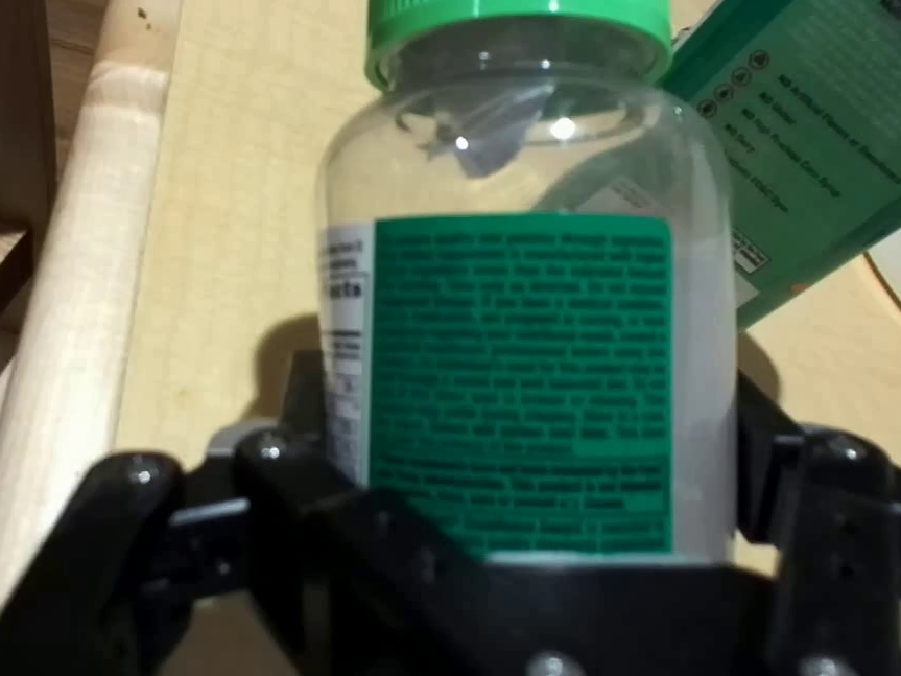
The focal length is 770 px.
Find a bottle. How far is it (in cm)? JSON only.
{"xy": [527, 290], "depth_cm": 11.0}
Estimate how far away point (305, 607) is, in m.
0.101
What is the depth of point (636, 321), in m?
0.111
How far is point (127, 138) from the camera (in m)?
0.258
